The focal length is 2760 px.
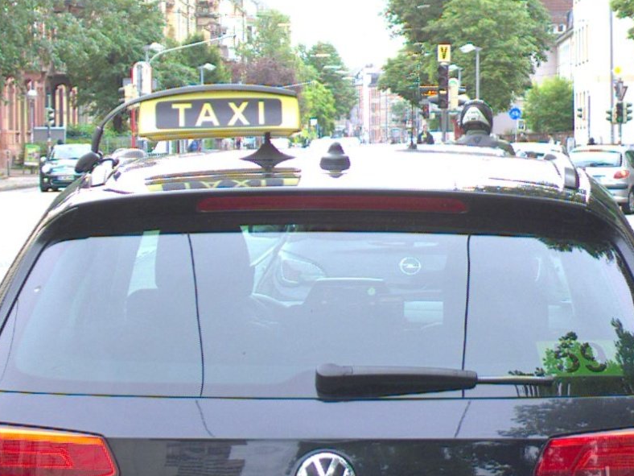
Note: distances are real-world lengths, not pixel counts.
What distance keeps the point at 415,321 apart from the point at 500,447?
272 millimetres

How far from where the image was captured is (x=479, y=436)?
4958 mm

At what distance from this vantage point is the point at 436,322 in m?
4.91

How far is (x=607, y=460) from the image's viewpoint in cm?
492

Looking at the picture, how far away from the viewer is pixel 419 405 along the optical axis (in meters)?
4.98

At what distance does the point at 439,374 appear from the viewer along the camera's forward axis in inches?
194

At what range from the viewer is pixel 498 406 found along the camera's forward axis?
4901mm

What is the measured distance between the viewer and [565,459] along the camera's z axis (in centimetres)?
493

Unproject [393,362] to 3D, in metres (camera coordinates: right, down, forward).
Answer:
(0.14, 0.22, 4.88)

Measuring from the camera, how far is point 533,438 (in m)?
4.88

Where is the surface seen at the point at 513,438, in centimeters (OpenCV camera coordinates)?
(34, 35, 481)

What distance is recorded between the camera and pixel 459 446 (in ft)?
16.2

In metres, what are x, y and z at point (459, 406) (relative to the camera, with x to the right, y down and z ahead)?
(0.25, 0.30, 4.94)
